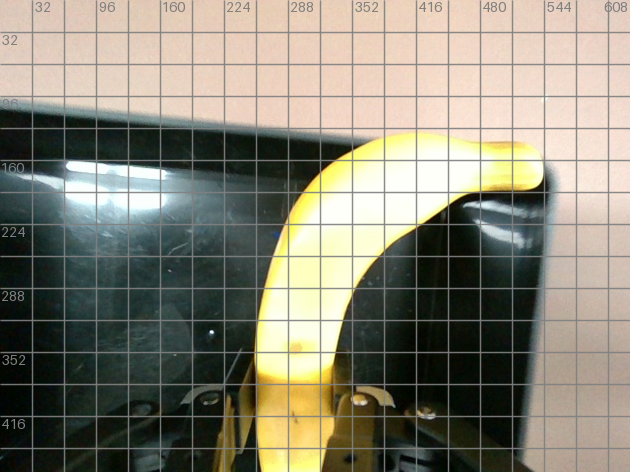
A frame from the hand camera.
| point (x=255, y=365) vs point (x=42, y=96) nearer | point (x=255, y=365) |
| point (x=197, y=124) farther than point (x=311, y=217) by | 1.5 in |
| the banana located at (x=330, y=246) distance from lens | 5.0 in |
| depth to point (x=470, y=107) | 10.4 in |
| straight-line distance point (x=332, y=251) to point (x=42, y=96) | 9.2 in |
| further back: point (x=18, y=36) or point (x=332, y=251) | point (x=18, y=36) |
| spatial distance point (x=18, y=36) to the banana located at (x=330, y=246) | 10.1 in |
